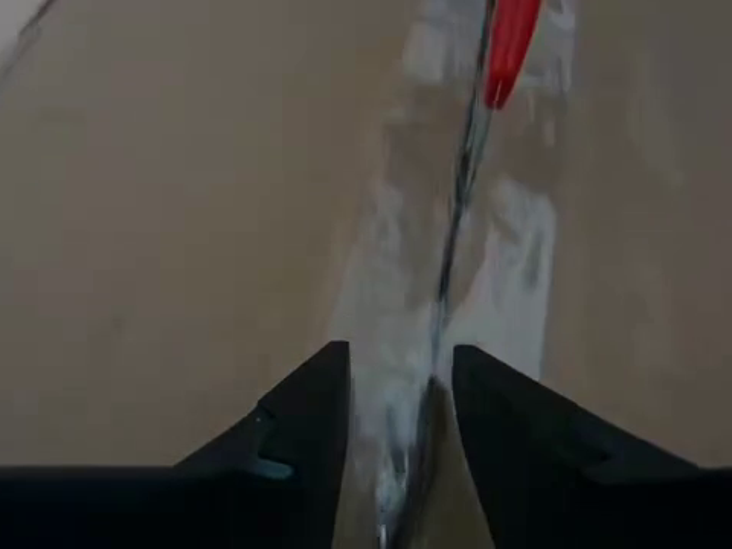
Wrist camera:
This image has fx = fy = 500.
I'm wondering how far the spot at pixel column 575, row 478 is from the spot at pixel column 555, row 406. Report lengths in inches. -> Roughly 0.7 in.
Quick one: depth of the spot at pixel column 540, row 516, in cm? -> Approximately 6.7 cm.
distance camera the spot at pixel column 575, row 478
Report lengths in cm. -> 5.9 cm or so.
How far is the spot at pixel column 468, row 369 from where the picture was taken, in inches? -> Its depth is about 3.7 in.
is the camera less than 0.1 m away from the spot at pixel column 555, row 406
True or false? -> True.
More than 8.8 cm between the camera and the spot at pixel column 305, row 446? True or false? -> False.
